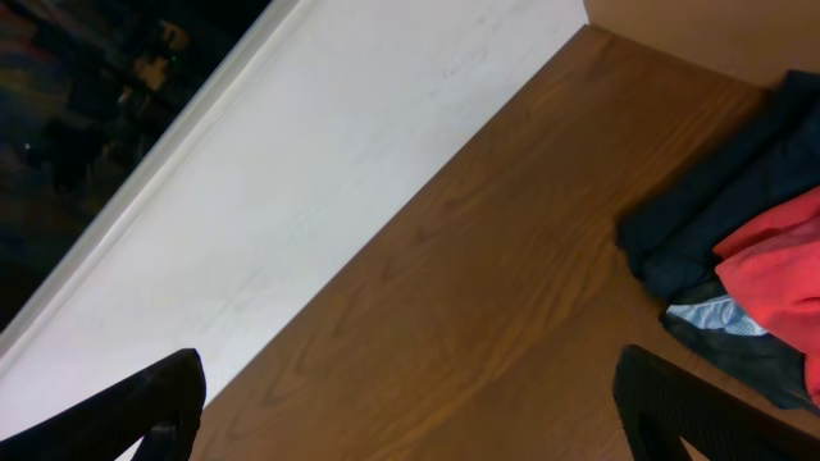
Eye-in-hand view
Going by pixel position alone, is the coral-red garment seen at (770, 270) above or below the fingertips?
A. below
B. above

B

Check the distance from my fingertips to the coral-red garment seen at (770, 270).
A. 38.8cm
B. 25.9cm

A

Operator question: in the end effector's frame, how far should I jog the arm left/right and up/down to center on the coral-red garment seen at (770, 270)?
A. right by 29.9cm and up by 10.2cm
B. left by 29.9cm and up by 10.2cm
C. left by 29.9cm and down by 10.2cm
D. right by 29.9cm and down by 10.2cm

D

